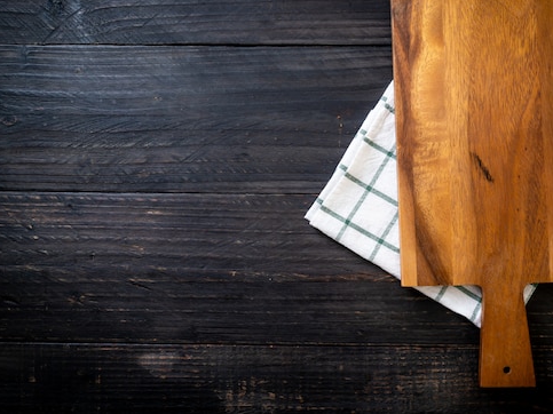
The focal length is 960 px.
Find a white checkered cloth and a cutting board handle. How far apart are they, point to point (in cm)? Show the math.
White checkered cloth: at (374, 142), depth: about 98.9 cm
Cutting board handle: at (505, 339), depth: about 95.5 cm
Offset in the image plane: about 23.5 cm
Depth offset = 98.9 - 95.5 = 3.4 cm
Total distance = sqrt(offset in the image plane^2 + depth offset^2) = sqrt(23.5^2 + 3.4^2) = 23.7 cm
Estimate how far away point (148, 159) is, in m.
1.003
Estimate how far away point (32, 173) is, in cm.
100.7
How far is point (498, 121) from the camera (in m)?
0.964
